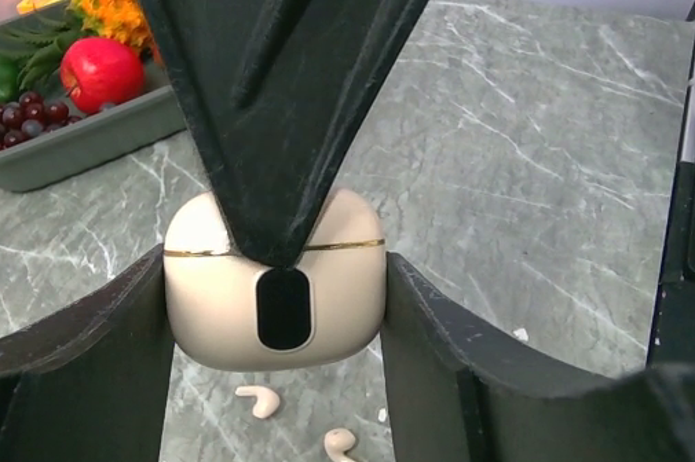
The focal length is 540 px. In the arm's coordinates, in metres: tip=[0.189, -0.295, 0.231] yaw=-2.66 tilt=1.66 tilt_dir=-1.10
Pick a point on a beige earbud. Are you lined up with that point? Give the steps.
Beige earbud: at (340, 439)
Spot straight below the gripper: (285, 262)
Gap right in the image ≈ 0.000 m
Gap up in the image ≈ 0.028 m (measured in the arm's xy plane; from this camera angle, the point appears below the landing spot)
Image right, in the arm's axes = (cos(yaw), sin(yaw)) = (cos(-2.66), sin(-2.66)) = (-0.886, -0.463)
Image up, in the arm's axes = (-sin(yaw), cos(yaw)) = (0.463, -0.886)
Move = gap right × image right + gap up × image up = 0.000 × (-0.886, -0.463) + 0.028 × (0.463, -0.886) = (0.013, -0.025) m
New position = tip + move = (0.189, -0.295) + (0.013, -0.025) = (0.202, -0.320) m
Length of the move = √(0.013² + (-0.025)²) = 0.028 m
Lined up (within 0.02 m)? 0.028 ≥ 0.02, so no
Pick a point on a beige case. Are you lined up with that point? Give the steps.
Beige case: at (208, 281)
Spot straight below the gripper: (285, 262)
Gap right in the image ≈ -0.012 m
Gap up in the image ≈ -0.023 m
Image right, in the arm's axes = (cos(yaw), sin(yaw)) = (cos(-2.66), sin(-2.66)) = (-0.886, -0.463)
Image up, in the arm's axes = (-sin(yaw), cos(yaw)) = (0.463, -0.886)
Move = gap right × image right + gap up × image up = -0.012 × (-0.886, -0.463) + (-0.023) × (0.463, -0.886) = (0.000, 0.026) m
New position = tip + move = (0.189, -0.295) + (0.000, 0.026) = (0.189, -0.269) m
Length of the move = √(0.000² + 0.026²) = 0.026 m
Lined up (within 0.02 m)? 0.026 ≥ 0.02, so no
